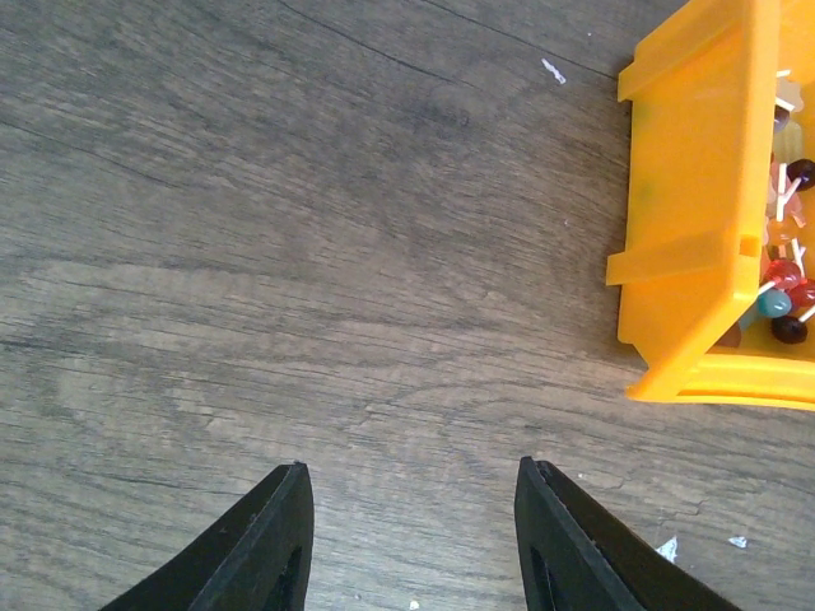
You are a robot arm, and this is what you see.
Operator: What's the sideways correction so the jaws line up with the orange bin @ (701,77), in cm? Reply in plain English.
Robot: The arm's lateral step to align the jaws with the orange bin @ (701,77) is 11cm to the right.
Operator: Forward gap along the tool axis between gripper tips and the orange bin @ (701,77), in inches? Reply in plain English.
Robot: The forward distance from the fingertips along the gripper's axis to the orange bin @ (701,77) is 5in.
